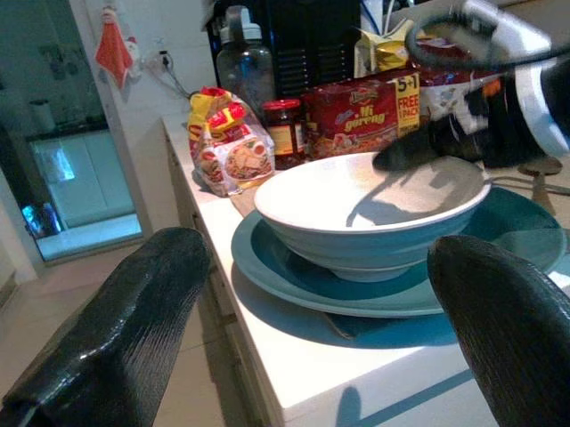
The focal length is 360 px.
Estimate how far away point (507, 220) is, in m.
0.275
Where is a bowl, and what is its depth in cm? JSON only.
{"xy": [375, 205], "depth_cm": 31.6}
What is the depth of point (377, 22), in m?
0.759
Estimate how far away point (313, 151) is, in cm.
59.4
